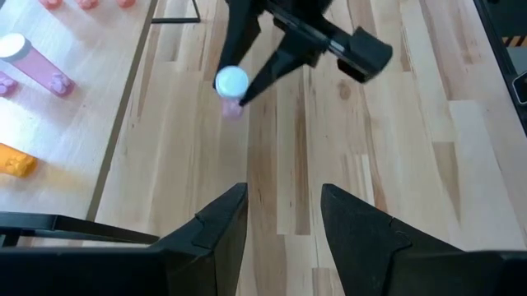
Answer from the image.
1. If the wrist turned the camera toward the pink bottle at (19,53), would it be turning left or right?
left
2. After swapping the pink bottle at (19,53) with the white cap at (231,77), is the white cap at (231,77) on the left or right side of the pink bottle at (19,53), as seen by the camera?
left
